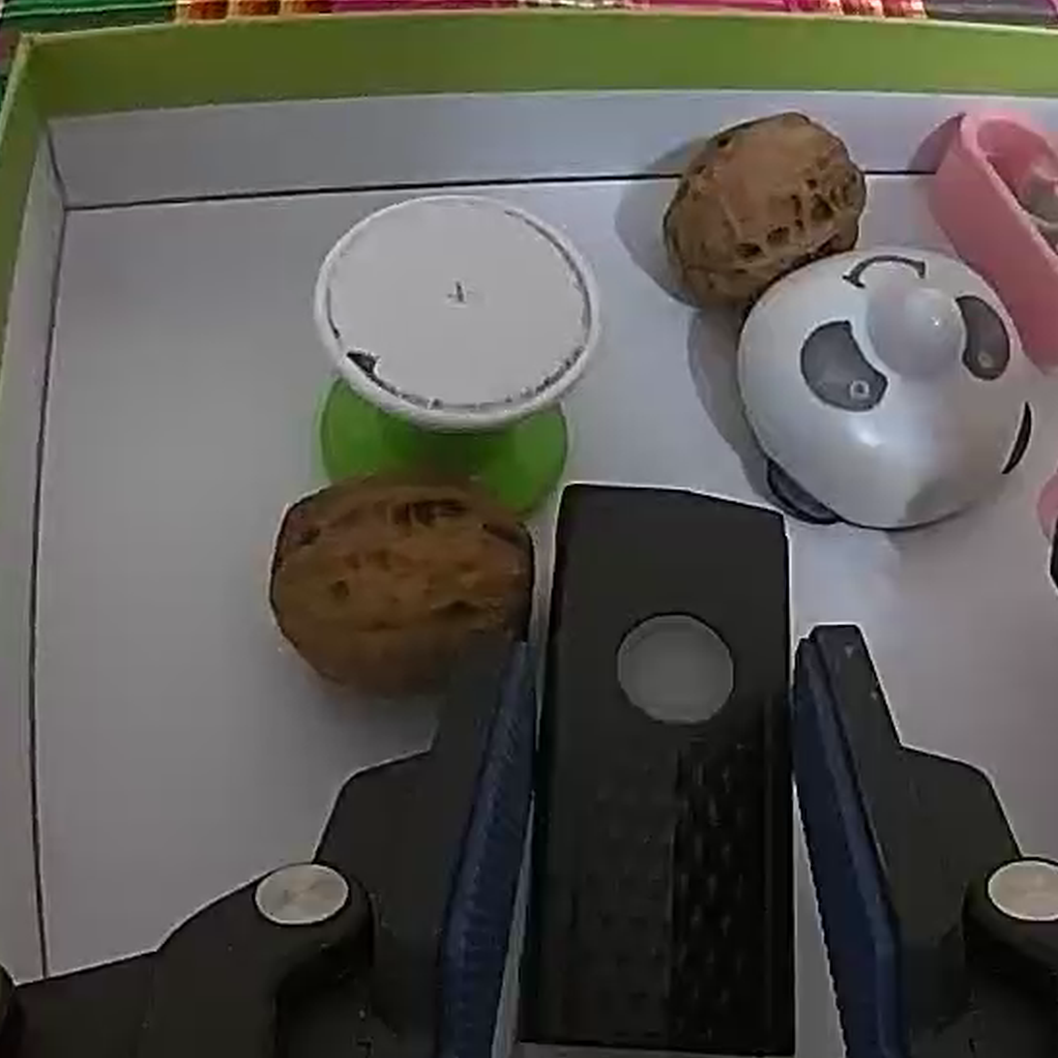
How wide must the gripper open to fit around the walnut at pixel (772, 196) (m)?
about 0.030 m
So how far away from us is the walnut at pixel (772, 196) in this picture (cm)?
about 16.9 cm
